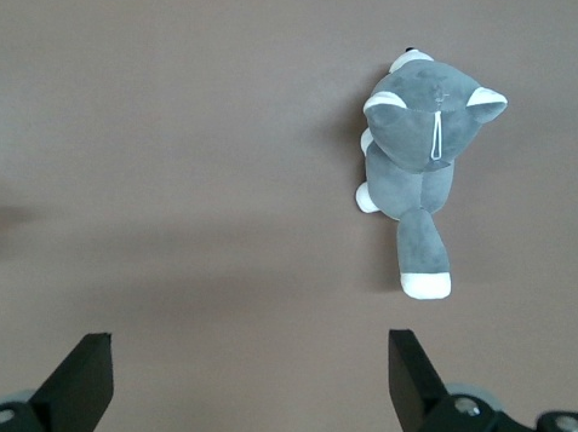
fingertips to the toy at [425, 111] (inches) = 14
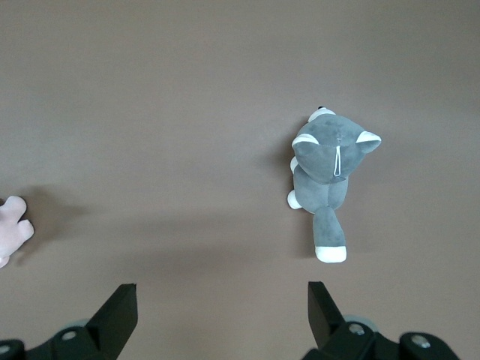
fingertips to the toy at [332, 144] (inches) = 14
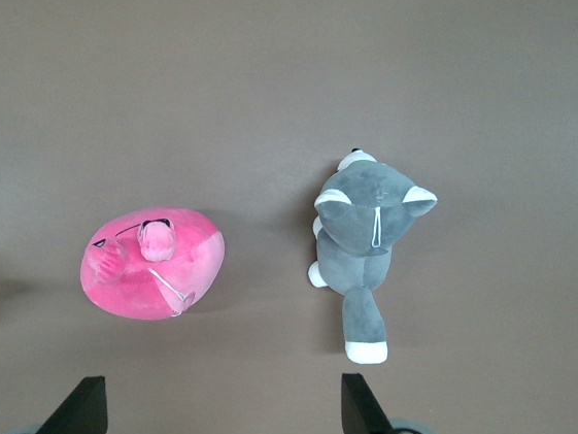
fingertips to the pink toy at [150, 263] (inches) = 12
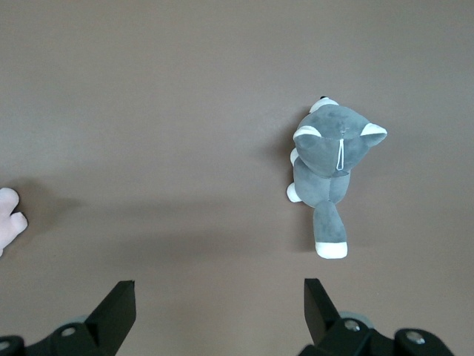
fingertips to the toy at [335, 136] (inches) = 13
